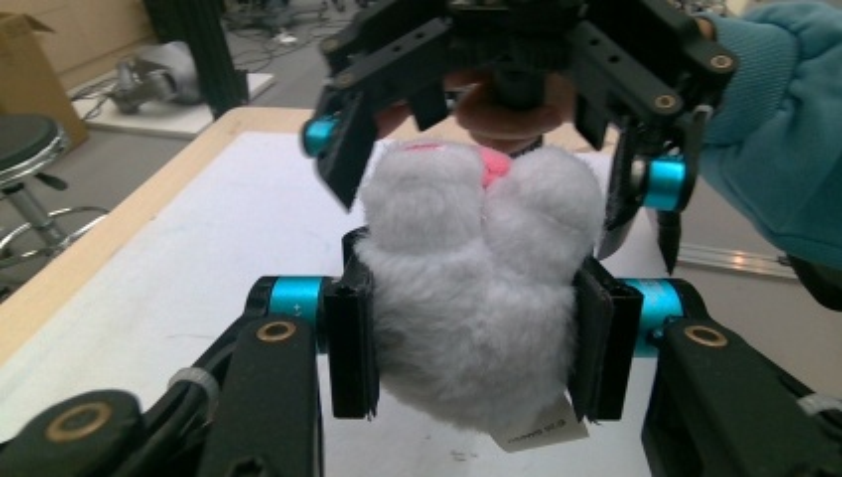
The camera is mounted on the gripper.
Give me the width of the white fur, please.
=> 4.0 centimeters
What is the real-world size of the white fur at its longest?
=> 5.9 centimeters
